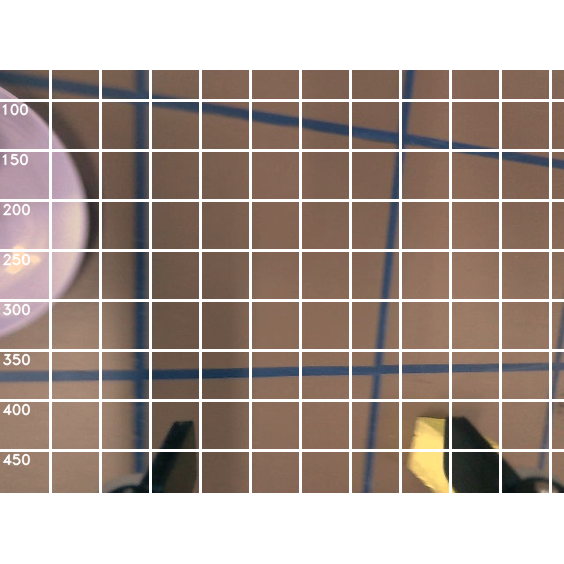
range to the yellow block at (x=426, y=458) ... 434 millimeters
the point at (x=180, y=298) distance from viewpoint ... 373 millimeters
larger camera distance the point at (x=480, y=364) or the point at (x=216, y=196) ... The point at (x=480, y=364)
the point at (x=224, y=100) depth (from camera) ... 356 millimeters
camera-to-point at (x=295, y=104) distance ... 372 millimeters
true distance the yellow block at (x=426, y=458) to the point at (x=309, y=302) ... 213 millimeters
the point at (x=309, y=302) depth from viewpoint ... 405 millimeters
